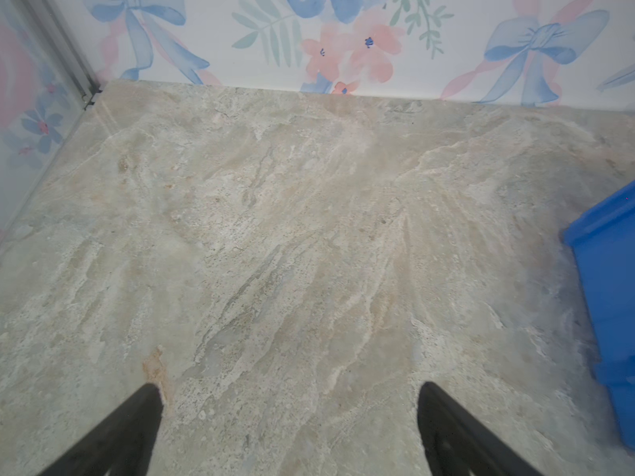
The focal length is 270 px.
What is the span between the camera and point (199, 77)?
41.4 centimetres

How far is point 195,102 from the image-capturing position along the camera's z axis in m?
0.391

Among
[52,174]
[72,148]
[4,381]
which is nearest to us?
[4,381]

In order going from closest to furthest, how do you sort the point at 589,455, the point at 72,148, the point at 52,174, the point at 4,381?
the point at 4,381, the point at 589,455, the point at 52,174, the point at 72,148

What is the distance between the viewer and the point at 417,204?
1.115 ft

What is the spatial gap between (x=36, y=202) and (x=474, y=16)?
59.6 cm

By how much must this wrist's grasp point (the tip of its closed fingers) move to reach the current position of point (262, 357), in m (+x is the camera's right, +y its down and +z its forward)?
(-0.039, 0.048, 0.141)

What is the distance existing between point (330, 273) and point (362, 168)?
0.494ft

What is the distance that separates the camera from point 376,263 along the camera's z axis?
293mm

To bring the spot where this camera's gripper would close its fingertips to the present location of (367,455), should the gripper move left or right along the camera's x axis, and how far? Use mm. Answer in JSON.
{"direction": "right", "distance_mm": 49}

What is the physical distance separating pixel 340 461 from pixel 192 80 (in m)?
0.501

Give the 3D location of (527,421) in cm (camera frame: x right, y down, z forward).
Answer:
(17.3, 14.2, 23.8)

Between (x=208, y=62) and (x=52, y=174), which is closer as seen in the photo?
(x=52, y=174)

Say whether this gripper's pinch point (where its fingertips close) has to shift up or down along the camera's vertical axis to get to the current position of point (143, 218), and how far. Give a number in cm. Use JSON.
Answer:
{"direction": "up", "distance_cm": 7.3}

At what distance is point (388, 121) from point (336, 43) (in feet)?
0.426

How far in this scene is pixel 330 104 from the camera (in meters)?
0.421

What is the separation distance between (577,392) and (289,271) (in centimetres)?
27.3

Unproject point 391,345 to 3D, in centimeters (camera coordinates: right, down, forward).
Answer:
(6.7, 9.4, 25.4)

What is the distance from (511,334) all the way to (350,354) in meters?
0.157

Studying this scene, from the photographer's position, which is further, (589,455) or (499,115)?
(499,115)

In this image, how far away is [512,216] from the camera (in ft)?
1.137

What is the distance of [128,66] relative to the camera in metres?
0.395

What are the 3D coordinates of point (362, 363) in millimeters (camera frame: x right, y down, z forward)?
(39, 106, 243)

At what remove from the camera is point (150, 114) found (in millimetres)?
369

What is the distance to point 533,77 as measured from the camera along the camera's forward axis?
1.513 feet

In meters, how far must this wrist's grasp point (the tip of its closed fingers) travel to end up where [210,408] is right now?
0.161
